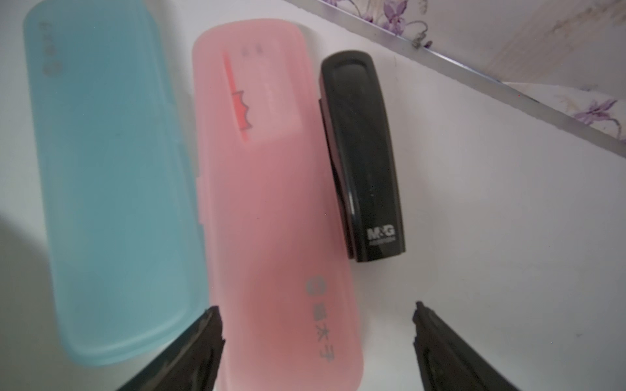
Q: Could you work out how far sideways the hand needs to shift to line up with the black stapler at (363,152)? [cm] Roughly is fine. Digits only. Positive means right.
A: 2
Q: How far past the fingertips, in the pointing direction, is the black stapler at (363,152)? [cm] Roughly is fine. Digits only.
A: 5
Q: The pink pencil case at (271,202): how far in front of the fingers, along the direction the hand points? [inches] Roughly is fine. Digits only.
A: 2
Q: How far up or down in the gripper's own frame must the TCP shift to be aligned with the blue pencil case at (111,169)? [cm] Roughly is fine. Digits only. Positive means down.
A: -4
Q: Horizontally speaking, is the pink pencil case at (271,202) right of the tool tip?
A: No
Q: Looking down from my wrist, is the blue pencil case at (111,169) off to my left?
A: Yes
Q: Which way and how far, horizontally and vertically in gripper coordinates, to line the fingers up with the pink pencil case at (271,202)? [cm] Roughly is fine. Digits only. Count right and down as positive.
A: (-3, -3)
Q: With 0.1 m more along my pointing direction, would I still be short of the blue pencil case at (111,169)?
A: No
